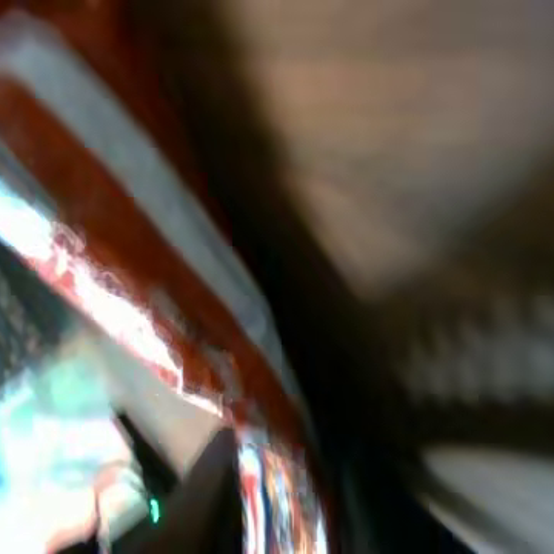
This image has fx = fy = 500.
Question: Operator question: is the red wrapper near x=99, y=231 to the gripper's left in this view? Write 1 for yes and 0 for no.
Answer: 1

